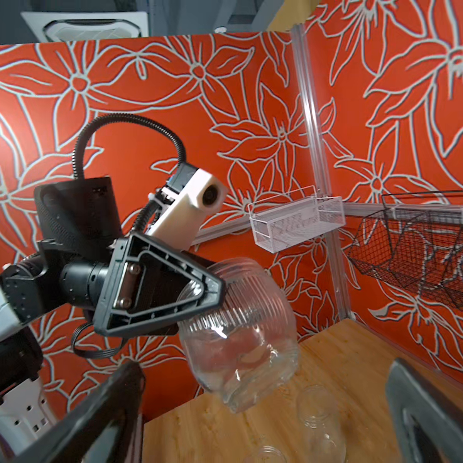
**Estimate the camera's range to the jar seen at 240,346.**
Roughly 0.164m from the viewpoint.

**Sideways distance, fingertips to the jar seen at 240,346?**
Best guess: 0.017m left.

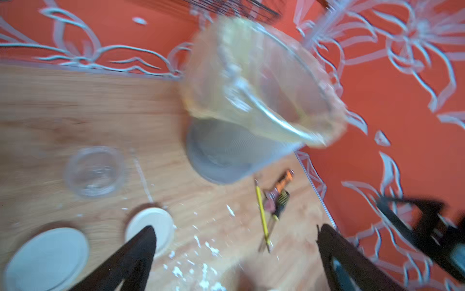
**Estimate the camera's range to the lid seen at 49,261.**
Roughly 0.232m from the viewpoint.

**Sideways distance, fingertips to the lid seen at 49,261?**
Best guess: 0.265m left.

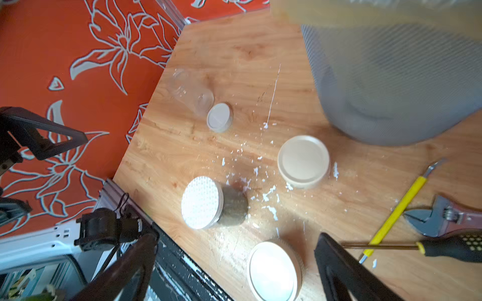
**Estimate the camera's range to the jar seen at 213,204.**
Roughly 0.285m from the viewpoint.

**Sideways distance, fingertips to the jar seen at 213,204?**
Best guess: 0.040m left.

